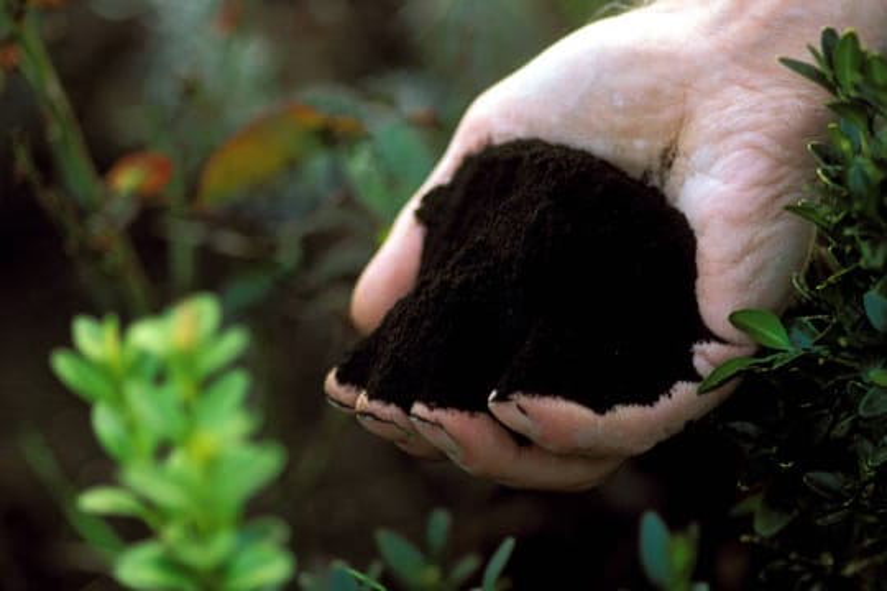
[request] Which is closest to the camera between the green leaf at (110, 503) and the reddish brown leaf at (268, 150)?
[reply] The green leaf
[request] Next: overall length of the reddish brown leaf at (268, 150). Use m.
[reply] Approximately 0.060 meters
